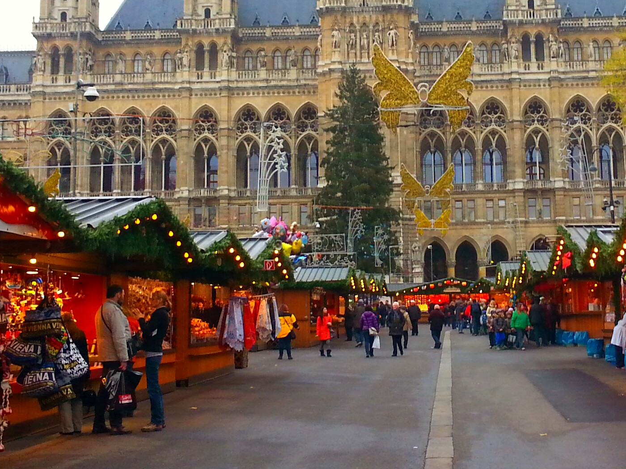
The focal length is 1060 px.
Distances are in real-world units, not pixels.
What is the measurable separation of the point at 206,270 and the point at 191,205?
5109cm

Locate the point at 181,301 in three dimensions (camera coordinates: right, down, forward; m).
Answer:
(-2.42, 1.21, 20.24)

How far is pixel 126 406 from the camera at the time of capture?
1395cm

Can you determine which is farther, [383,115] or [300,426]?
[383,115]

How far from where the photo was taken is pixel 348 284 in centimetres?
4432

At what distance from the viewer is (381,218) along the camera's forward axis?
60.7m

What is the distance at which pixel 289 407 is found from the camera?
16107 mm

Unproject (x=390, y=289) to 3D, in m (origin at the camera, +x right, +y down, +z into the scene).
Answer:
(4.60, 3.21, 63.13)

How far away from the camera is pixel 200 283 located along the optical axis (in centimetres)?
2285

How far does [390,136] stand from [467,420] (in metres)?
56.4

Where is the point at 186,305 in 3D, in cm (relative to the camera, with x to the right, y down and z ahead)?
(-234, 131, 2048)

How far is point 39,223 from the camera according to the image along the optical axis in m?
11.7

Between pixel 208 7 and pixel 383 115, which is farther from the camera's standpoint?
pixel 208 7

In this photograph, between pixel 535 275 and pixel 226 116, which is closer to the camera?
pixel 535 275

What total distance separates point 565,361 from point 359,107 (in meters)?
38.0

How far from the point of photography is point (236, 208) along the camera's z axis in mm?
71173

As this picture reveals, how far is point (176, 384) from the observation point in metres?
20.0

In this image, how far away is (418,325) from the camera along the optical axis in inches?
2238

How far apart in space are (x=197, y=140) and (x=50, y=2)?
1458 cm

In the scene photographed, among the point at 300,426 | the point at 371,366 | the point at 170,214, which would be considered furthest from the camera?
the point at 371,366

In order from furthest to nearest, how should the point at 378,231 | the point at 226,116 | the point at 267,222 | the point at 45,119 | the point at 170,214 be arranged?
the point at 226,116 → the point at 378,231 → the point at 45,119 → the point at 267,222 → the point at 170,214

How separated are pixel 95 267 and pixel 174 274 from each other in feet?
13.1

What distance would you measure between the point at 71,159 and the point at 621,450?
65.8 meters
